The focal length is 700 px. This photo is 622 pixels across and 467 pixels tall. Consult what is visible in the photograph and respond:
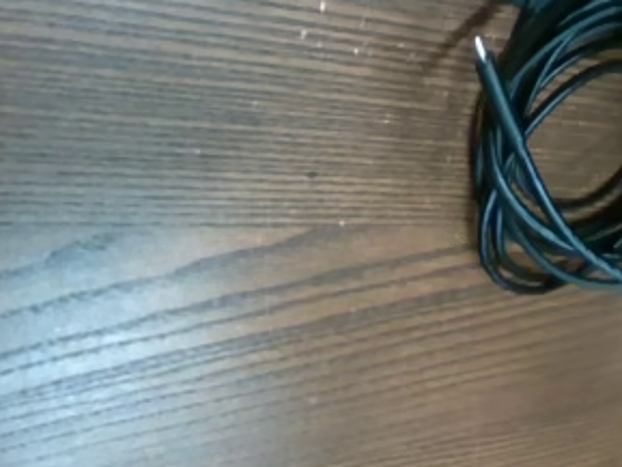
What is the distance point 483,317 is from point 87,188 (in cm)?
18.3

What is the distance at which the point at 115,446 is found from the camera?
27.1 centimetres

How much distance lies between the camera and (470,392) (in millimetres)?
336

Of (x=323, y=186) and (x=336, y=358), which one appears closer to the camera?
(x=323, y=186)

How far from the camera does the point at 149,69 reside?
213 millimetres

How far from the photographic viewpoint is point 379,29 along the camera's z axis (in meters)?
0.234

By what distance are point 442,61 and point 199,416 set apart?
0.165 m

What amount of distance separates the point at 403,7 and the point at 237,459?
0.193 m

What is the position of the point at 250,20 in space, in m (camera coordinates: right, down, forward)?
(-0.019, -0.066, 0.217)

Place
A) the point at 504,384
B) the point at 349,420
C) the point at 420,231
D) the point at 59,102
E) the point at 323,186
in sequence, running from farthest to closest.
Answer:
the point at 504,384 > the point at 349,420 > the point at 420,231 > the point at 323,186 > the point at 59,102

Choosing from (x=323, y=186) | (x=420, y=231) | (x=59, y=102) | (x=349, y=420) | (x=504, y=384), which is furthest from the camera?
(x=504, y=384)

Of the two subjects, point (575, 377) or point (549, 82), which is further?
point (575, 377)

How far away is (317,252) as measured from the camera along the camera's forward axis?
266 millimetres

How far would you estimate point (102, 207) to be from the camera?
0.227 metres

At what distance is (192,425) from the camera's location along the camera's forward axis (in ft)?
0.920

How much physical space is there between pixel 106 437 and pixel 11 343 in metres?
0.056

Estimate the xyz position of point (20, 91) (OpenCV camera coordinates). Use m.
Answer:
(-0.083, -0.041, 0.202)

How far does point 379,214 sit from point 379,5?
7.8cm

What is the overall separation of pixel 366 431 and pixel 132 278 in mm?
139

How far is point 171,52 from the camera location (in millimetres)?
213

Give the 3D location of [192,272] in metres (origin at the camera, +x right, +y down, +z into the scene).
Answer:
(-0.042, 0.014, 0.249)

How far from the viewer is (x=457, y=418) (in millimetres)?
341
